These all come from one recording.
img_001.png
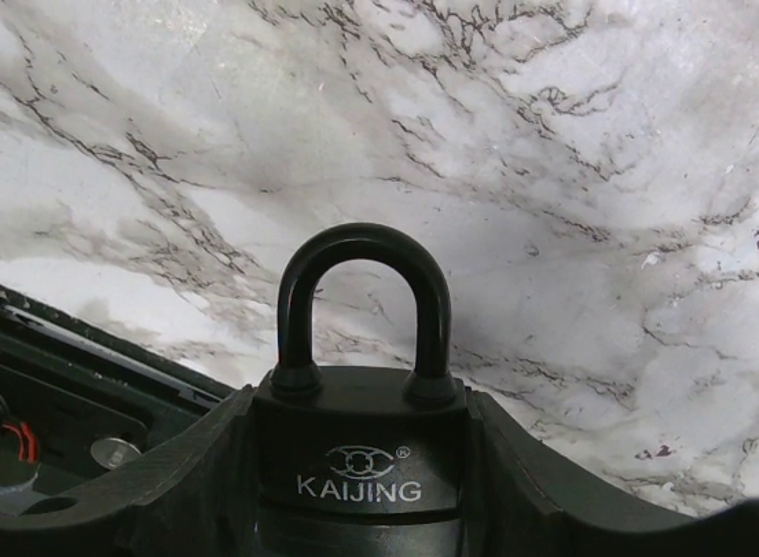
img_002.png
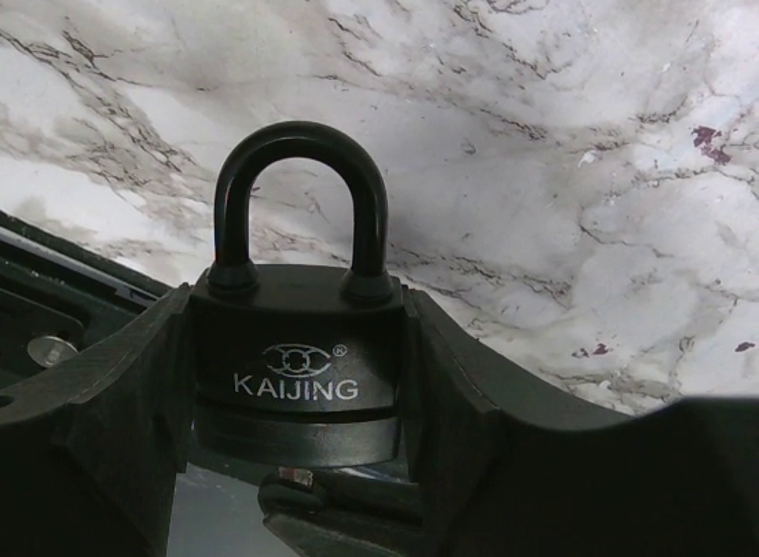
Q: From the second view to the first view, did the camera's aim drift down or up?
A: up
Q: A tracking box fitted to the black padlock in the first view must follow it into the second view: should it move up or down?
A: up
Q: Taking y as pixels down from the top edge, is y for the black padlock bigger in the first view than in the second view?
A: yes
